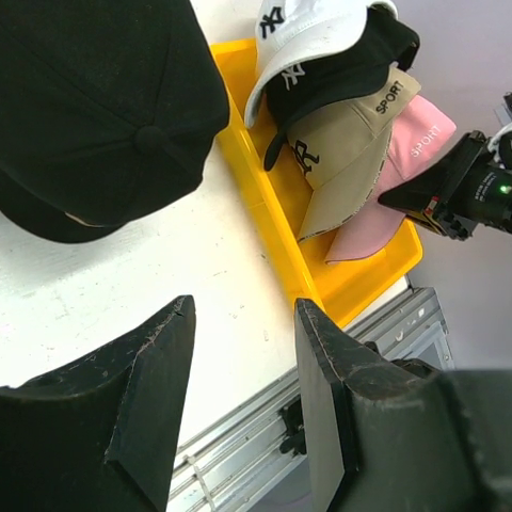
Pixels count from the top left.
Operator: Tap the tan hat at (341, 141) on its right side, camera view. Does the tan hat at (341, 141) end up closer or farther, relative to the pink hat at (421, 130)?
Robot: farther
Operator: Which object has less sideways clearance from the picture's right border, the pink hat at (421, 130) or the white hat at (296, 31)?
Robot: the pink hat
